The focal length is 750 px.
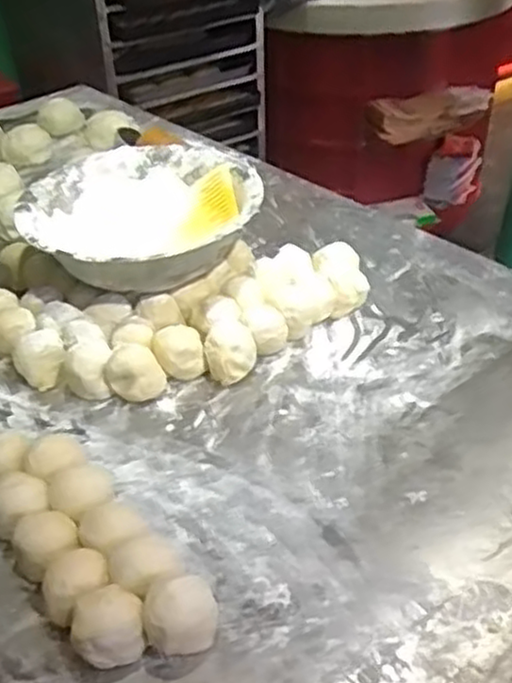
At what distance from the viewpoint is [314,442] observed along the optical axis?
728mm

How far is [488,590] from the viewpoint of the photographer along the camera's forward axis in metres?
0.59

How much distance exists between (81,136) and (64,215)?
44.9cm

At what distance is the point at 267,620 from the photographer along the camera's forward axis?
22.60 inches

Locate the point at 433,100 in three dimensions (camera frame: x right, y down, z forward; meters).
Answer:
(0.519, -0.705, 2.243)

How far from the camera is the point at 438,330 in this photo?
86.6 centimetres

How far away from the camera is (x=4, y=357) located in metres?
0.85

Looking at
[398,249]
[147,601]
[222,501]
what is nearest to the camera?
[147,601]

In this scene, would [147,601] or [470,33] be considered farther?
[470,33]

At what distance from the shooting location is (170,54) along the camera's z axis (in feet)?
6.51

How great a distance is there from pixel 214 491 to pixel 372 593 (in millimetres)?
171

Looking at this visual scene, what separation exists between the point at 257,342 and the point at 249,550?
0.26m

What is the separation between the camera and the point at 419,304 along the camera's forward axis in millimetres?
917

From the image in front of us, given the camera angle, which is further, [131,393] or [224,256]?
[224,256]

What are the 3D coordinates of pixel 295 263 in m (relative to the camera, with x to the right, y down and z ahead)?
(0.047, -0.093, 0.908)

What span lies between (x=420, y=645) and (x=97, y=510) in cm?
27.5

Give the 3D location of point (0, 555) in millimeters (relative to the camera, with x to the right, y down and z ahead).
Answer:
(-219, 183, 629)

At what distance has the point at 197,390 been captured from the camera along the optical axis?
803 mm

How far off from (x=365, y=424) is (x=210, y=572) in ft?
0.75

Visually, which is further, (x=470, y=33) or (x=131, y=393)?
(x=470, y=33)

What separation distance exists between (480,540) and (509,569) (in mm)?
34

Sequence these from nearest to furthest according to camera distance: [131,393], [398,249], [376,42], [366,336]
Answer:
1. [131,393]
2. [366,336]
3. [398,249]
4. [376,42]

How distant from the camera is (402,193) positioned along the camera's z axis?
255.3 cm
